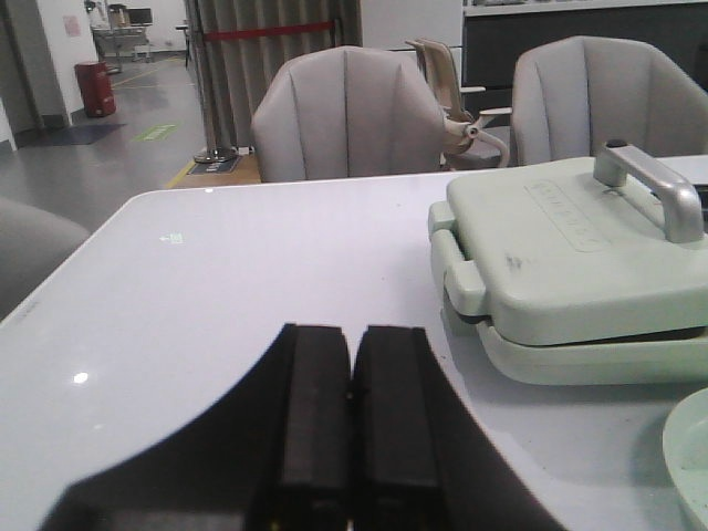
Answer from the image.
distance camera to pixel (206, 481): 6.5 cm
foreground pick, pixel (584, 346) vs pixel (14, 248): pixel (584, 346)
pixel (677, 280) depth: 35.2 cm
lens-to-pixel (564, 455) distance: 35.5 cm
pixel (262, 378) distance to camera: 9.2 cm
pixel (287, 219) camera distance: 78.2 cm
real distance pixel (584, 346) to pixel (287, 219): 50.0 cm
